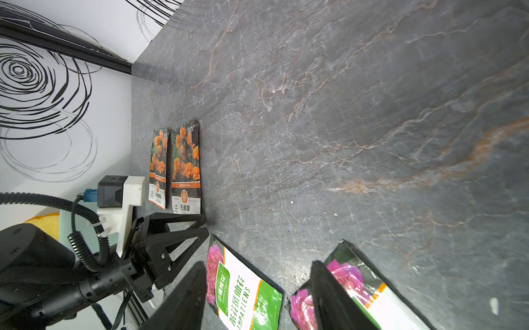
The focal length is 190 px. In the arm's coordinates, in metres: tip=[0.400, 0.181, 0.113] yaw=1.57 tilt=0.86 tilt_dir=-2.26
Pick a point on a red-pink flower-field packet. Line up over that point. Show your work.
Red-pink flower-field packet: pixel (388, 313)
Where the gripper would land: (334, 226)
Offset right in the image ≈ 0.041 m
Offset up in the image ≈ -0.053 m
Image right, in the arm's axes = (cos(yaw), sin(yaw)) = (cos(1.57), sin(1.57)) = (0.001, 1.000)
Image up, in the arm's axes = (-sin(yaw), cos(yaw)) = (-1.000, 0.001)
Move = offset right * image right + offset up * image up = 0.041 * (0.001, 1.000) + (-0.053) * (-1.000, 0.001) = (0.053, 0.041) m
Target = tip + move = (0.400, 0.181) + (0.053, 0.041) = (0.453, 0.222) m
Length of the move = sqrt(0.053^2 + 0.041^2) = 0.067 m
Already lined up (within 0.02 m)? 0.067 >= 0.02, so no
